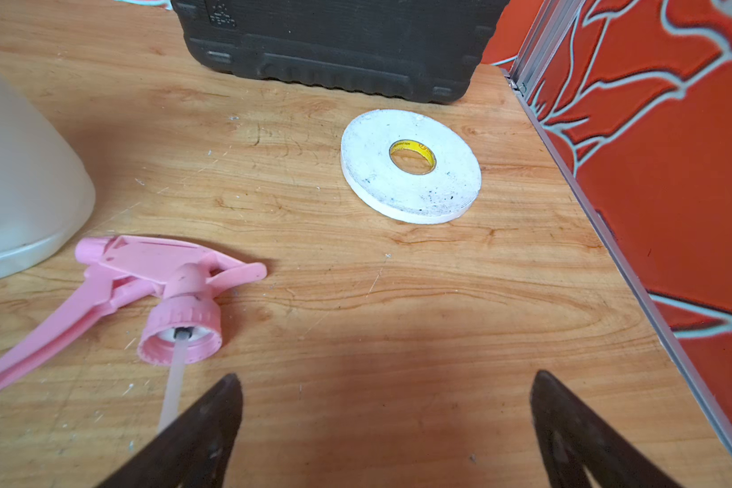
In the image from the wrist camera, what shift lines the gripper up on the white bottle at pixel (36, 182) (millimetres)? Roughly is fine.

Left 169 mm / up 38 mm

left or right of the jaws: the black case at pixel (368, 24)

Left

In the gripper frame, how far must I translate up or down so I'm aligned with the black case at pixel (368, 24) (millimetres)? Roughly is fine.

Up 111 mm

